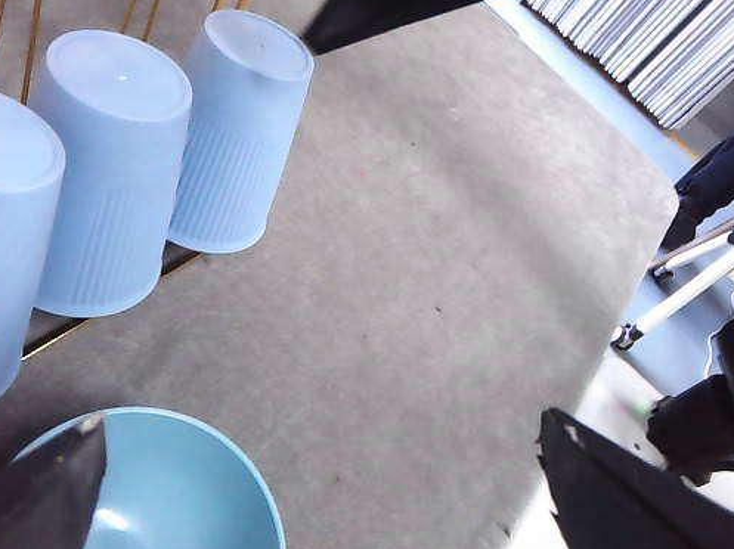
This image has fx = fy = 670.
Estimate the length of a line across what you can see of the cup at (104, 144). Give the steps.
Real size ≈ 12.8 cm
Opposite edges: (83, 316), (119, 35)
Size in the image = √((119 − 83)² + (316 − 35)²) = 283 px
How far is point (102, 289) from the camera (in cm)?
31.2
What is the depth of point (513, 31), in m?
0.909
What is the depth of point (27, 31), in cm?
47.5
